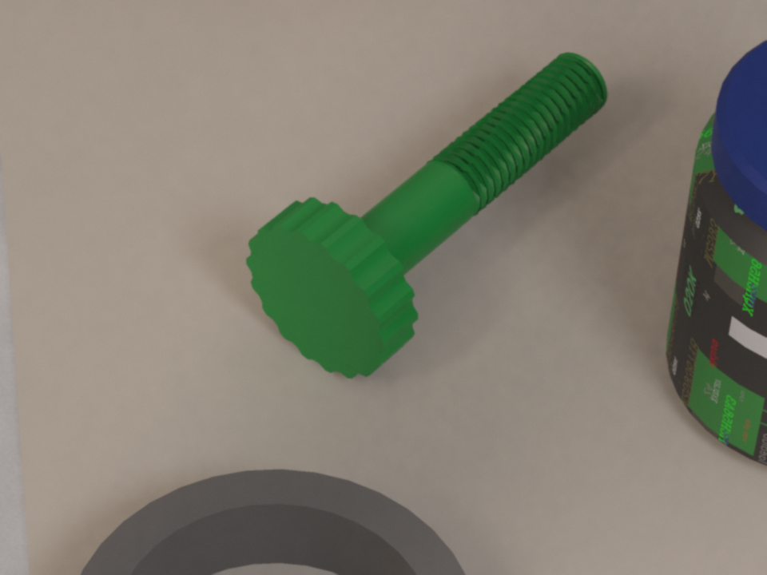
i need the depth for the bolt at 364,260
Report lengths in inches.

26.5

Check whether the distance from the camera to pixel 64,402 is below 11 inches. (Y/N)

N

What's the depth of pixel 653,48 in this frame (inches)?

31.4

